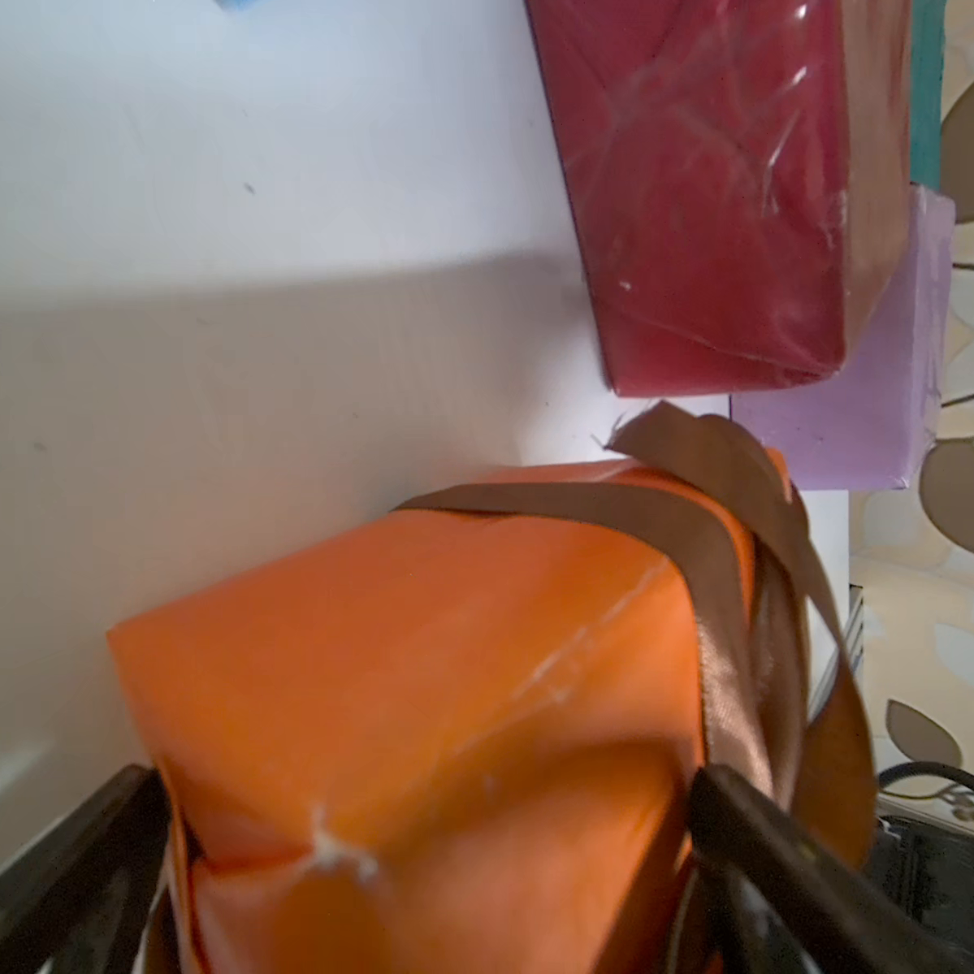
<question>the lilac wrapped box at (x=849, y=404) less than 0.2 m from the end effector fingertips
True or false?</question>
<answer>false</answer>
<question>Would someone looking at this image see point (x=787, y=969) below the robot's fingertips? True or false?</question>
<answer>true</answer>
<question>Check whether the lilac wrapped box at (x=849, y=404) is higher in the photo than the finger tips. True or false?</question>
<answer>true</answer>
